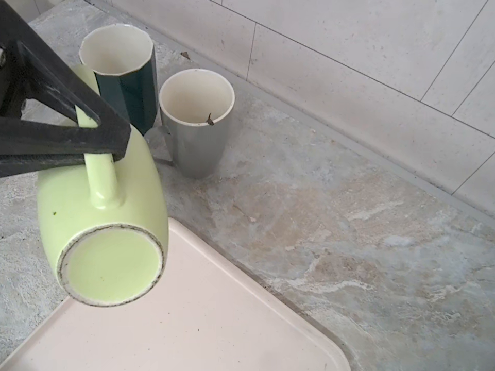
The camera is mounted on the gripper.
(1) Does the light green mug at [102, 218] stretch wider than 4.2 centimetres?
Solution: yes
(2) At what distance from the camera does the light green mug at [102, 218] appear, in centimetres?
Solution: 15.1 centimetres
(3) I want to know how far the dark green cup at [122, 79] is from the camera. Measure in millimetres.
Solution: 377 millimetres
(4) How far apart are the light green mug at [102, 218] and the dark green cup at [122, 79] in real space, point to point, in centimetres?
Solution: 27.4 centimetres
